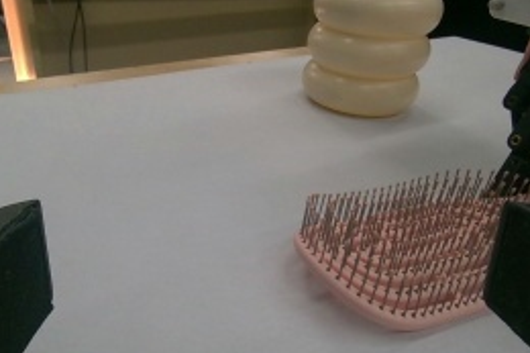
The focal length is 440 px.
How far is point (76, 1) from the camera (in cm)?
143.1
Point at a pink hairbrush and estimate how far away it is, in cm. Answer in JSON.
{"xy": [404, 262], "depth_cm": 21.0}
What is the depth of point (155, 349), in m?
0.176
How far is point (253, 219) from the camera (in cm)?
25.4
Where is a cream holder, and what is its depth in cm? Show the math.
Position in the image: (378, 15)
Edge pixels: (308, 37), (427, 56)
Span in the image = sqrt((427 - 308)^2 + (56 - 37)^2) = 121 px
Real span ≈ 9.8 cm
Distance = focal length * real span / span in the image = 440 * 9.8 / 121 = 35.6 cm
